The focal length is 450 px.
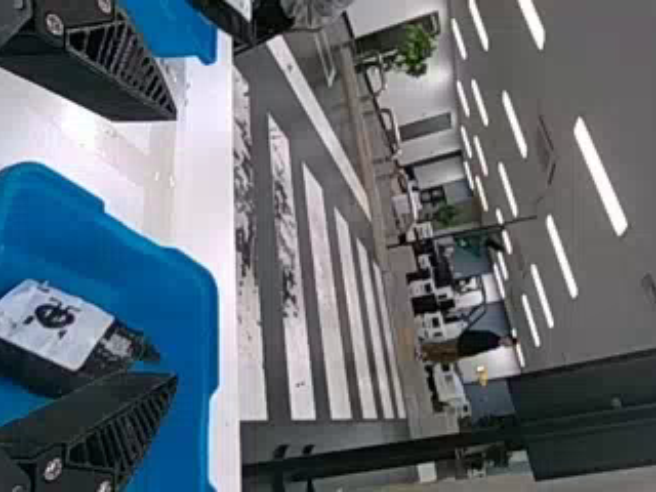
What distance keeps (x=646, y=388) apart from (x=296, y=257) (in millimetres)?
2329

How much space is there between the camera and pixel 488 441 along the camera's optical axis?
4.712 feet

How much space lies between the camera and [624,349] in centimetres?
478.7

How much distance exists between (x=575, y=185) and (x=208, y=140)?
552.3 centimetres

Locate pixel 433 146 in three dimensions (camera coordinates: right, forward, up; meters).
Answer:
(2.262, 9.472, 2.135)

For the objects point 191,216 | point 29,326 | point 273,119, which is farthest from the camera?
point 273,119

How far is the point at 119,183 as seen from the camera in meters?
0.48

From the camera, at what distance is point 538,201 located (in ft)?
22.44

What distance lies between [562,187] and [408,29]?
16.487 ft

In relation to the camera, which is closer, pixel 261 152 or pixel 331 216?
pixel 261 152

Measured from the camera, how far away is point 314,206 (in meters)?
4.16

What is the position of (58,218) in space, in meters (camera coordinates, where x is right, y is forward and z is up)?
(-0.196, 0.327, 0.020)

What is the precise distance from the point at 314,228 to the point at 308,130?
1228mm

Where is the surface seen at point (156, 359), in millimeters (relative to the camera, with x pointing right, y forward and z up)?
(-138, 362, -92)

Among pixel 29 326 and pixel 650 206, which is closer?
pixel 29 326

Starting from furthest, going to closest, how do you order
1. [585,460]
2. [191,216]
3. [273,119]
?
[273,119] → [585,460] → [191,216]

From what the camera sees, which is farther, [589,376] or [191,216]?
[589,376]

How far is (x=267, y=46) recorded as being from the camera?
12.849 feet

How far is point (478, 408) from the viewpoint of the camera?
11948 mm

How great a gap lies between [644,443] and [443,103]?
344.80 inches

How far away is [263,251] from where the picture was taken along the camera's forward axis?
2.78 m

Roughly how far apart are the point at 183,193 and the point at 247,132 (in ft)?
8.13

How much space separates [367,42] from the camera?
9018mm
